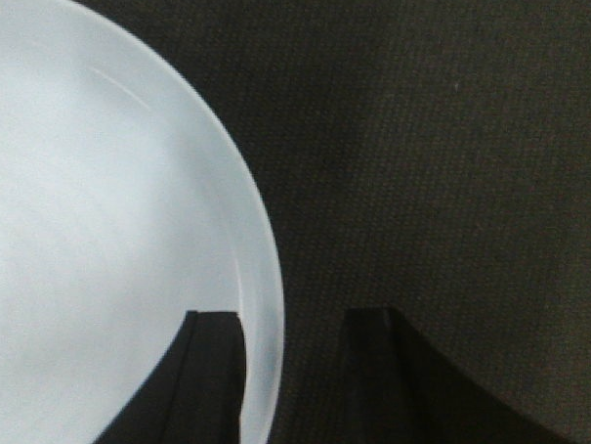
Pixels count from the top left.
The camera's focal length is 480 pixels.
<question>From the camera, how far is the surface at (332, 326)? Roughly is fine. Write numbers in words.</question>
<answer>Sixteen centimetres</answer>
<question>How far off is the surface at (461, 215) from the plate located at (95, 236)? Roughly is fine. Write numbers in words.</question>
<answer>Twelve centimetres</answer>
<question>Give me the depth of the plate located at (95, 236). Roughly is fine. Write numbers in words.</question>
<answer>Fifteen centimetres</answer>
<question>For the log: distance between the surface at (332, 326) and the surface at (21, 103)? Roughly is fine. Write numbers in words.</question>
<answer>Twelve centimetres</answer>
